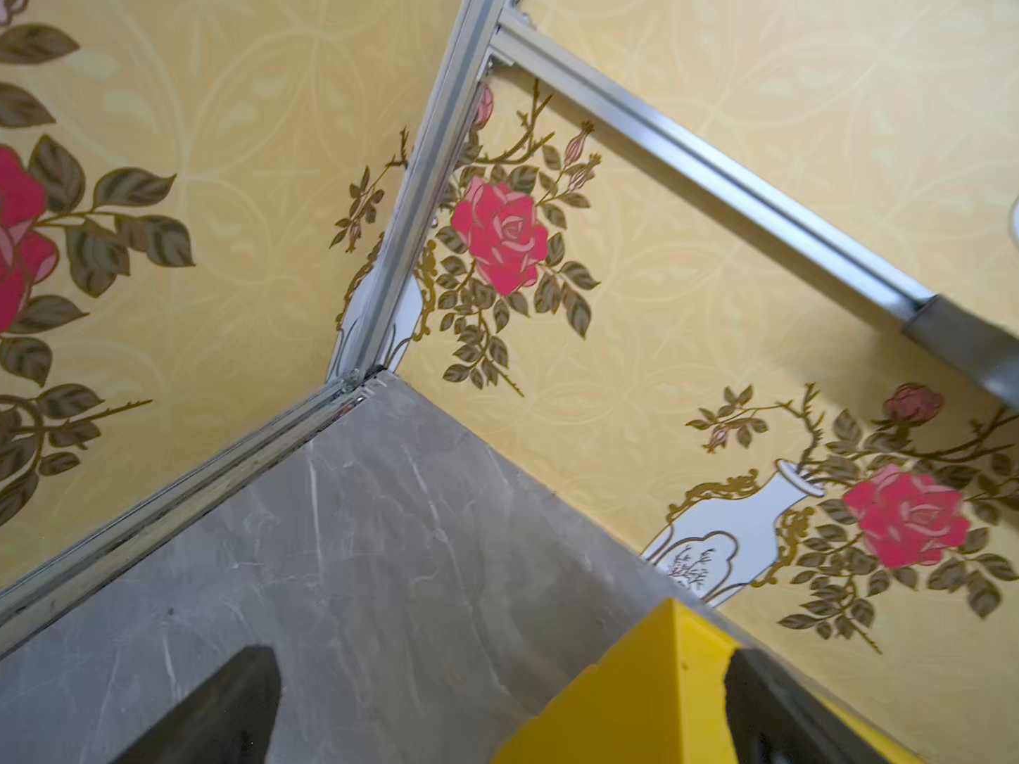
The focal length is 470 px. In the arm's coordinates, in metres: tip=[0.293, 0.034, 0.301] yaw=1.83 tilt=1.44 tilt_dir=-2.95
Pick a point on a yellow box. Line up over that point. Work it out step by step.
Yellow box: pixel (631, 744)
Spot straight below the gripper: below the picture
Error right in the picture: about 0.125 m
Error up in the picture: about 0.046 m
Picture right, in the arm's axes = (cos(yaw), sin(yaw)) = (cos(1.83), sin(1.83)) = (-0.256, 0.967)
Picture up, in the arm's axes = (-sin(yaw), cos(yaw)) = (-0.967, -0.256)
Move = error right * picture right + error up * picture up = 0.125 * (-0.256, 0.967) + 0.046 * (-0.967, -0.256) = (-0.076, 0.109) m
Target = tip + move = (0.293, 0.034) + (-0.076, 0.109) = (0.217, 0.143) m
Length of the move = sqrt((-0.076)^2 + 0.109^2) = 0.133 m
Already lined up (within 0.02 m)? 0.133 >= 0.02, so no
